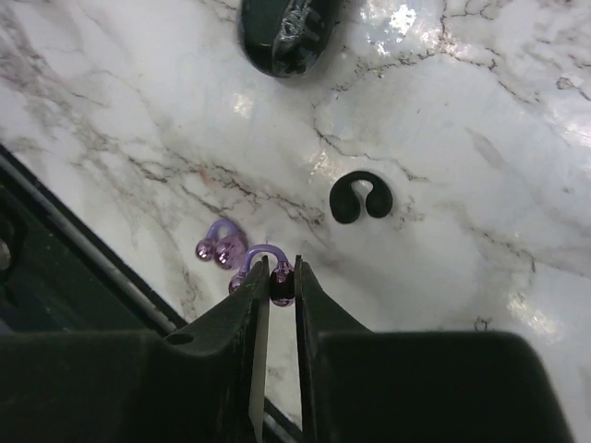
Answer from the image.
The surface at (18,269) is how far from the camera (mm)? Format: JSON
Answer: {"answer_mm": 293}
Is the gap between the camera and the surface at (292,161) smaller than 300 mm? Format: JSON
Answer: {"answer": true}
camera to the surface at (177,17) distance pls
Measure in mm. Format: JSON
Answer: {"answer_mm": 178}
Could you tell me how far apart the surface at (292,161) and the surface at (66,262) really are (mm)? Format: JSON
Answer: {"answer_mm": 203}
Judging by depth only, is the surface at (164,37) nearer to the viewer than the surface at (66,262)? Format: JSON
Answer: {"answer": true}
